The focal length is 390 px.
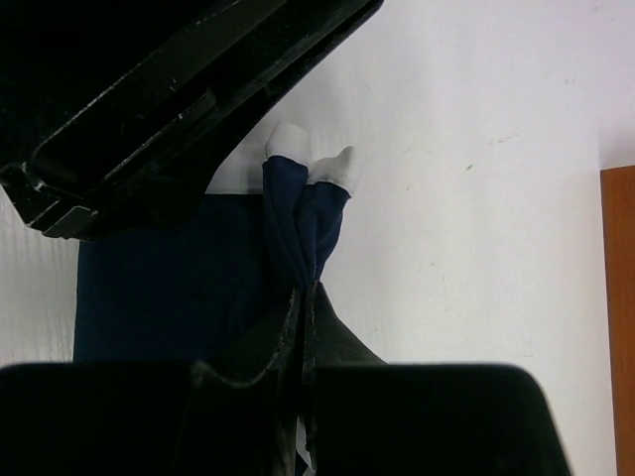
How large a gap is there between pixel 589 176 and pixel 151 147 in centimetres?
28.4

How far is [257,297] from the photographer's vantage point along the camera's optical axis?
177 millimetres

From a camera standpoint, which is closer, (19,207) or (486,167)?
(19,207)

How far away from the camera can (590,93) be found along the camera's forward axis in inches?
10.34

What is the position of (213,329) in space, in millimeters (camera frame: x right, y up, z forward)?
(-48, -40, 177)

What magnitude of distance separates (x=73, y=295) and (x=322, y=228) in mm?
114

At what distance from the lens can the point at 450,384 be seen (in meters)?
0.033

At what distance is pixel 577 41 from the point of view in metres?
0.258

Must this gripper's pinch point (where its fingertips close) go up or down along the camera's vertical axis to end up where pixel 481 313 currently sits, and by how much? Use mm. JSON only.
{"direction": "down", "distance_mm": 25}

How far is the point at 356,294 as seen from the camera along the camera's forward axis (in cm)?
21.3

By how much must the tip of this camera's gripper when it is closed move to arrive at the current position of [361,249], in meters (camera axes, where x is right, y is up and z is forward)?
(0.028, 0.015, 0.064)

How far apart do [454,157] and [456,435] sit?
0.728ft

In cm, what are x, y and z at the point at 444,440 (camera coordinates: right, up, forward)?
(1.0, -1.5, 3.0)

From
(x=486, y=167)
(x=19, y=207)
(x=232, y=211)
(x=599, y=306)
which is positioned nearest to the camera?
(x=19, y=207)

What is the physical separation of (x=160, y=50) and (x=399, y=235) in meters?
0.171

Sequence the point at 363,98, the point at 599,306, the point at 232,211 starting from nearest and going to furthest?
1. the point at 232,211
2. the point at 363,98
3. the point at 599,306

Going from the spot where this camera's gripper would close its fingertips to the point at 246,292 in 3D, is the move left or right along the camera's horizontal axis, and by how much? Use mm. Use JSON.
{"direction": "left", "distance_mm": 28}

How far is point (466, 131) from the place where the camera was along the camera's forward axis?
0.233 meters

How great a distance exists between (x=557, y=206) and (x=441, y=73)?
0.117 m

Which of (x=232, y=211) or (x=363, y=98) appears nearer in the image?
(x=232, y=211)

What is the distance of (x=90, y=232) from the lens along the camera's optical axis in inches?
3.98

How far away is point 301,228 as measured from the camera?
0.510 feet

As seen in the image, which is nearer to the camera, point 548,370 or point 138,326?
point 138,326

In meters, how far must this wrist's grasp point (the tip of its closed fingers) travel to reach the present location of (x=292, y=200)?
0.037

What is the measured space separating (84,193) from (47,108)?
18mm

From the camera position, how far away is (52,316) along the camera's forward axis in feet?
0.552

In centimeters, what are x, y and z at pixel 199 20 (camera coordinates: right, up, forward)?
(-2.1, 3.9, 6.8)
